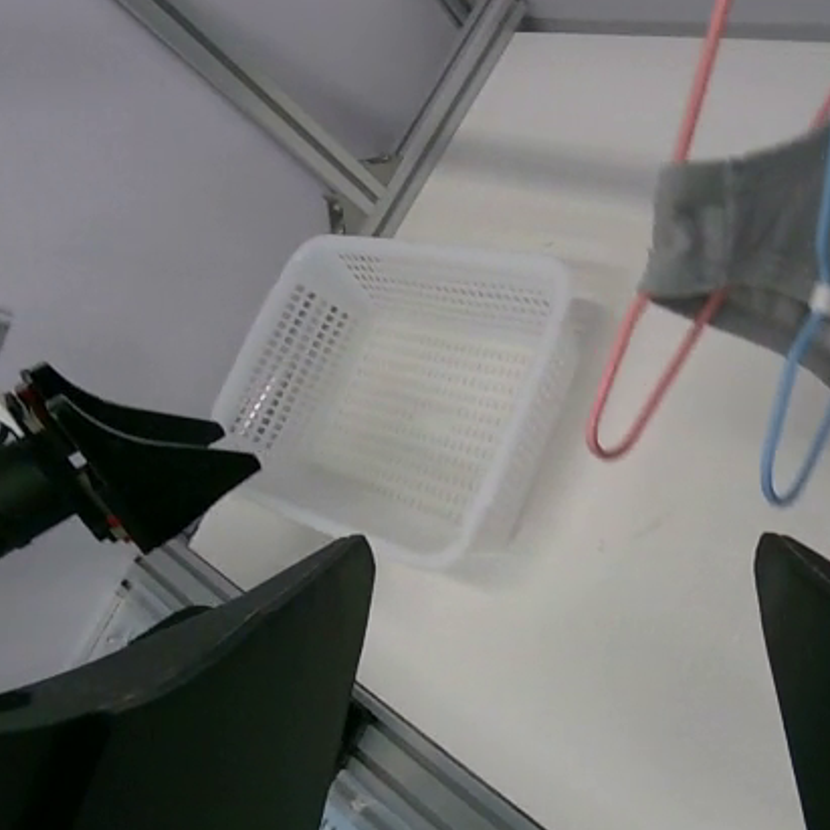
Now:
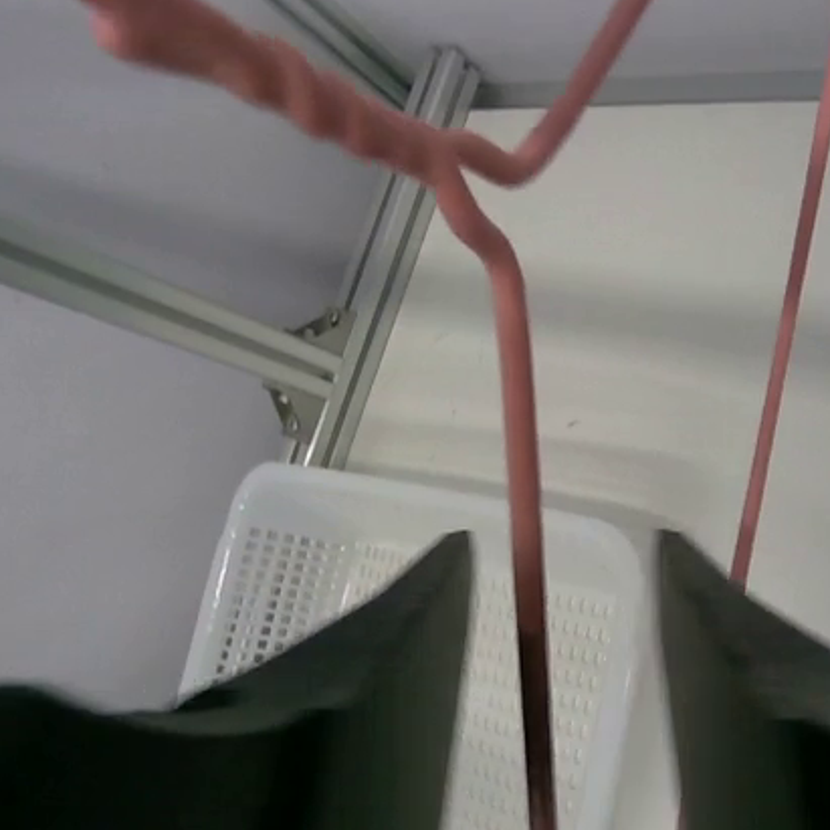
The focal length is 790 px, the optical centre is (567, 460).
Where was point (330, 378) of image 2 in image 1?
[374, 201]
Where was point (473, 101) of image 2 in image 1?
[518, 27]
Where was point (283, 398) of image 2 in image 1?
[337, 207]
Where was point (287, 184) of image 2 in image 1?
[368, 59]
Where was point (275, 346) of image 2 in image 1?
[343, 162]
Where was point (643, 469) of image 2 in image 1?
[591, 274]
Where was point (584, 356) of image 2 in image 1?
[565, 200]
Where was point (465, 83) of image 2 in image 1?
[514, 11]
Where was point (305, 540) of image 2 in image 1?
[335, 308]
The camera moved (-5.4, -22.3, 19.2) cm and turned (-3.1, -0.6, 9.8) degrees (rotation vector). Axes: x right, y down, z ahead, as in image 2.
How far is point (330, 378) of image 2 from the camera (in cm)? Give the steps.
Same point in image 1: (374, 201)
Lens distortion: small
Corrected for the turn = (374, 201) rotated by (3.1, 0.6, -9.8) degrees = (334, 191)
Disparity in y = 191 − 378 = -187 px
Pixels from centre = 191 − 460 = -269 px
Depth = (focal length × move down − pixels from centre × move ahead) / disparity = (790 × (-22.3) − (-269) × 19.2) / (-187) = (-17617 − (-5164.8)) / (-187) = -12452.2 / (-187) = 66.6 cm
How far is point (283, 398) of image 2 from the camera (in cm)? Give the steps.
Same point in image 1: (337, 207)
Lens distortion: small
Corrected for the turn = (337, 207) rotated by (3.1, 0.6, -9.8) degrees = (298, 203)
Disparity in y = 203 − 398 = -195 px
Pixels from centre = 203 − 460 = -257 px
Depth = (focal length × move down − pixels from centre × move ahead) / disparity = (790 × (-22.3) − (-257) × 19.2) / (-195) = (-17617 − (-4934.4)) / (-195) = -12682.6 / (-195) = 65.0 cm
